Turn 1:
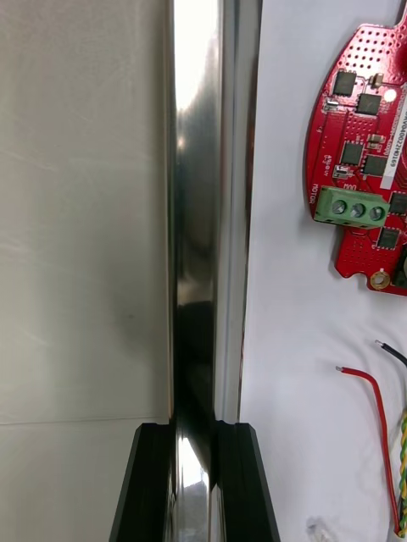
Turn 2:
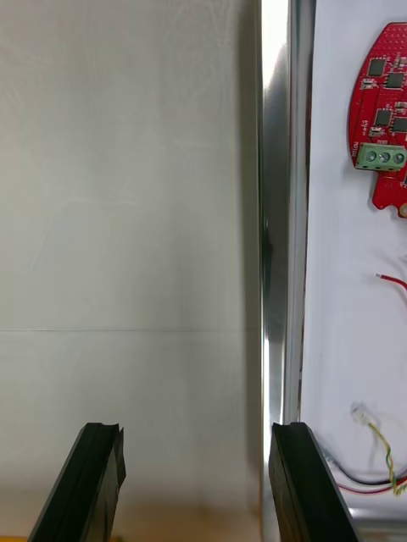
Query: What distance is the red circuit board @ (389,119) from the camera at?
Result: about 14.0 cm
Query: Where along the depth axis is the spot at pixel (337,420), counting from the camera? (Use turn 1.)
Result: about 13.8 cm
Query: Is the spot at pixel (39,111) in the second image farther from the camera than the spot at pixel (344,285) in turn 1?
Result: yes
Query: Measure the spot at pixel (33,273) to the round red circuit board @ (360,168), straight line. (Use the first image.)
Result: about 11.3 cm
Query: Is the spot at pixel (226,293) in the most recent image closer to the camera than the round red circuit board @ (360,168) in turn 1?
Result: no
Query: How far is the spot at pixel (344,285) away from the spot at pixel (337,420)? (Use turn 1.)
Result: about 6.0 cm
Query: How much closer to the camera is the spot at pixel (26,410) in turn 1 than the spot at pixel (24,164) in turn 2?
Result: 3.1 cm
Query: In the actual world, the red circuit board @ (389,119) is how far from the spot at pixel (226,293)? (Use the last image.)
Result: about 10.6 cm
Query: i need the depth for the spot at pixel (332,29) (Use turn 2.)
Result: about 13.1 cm
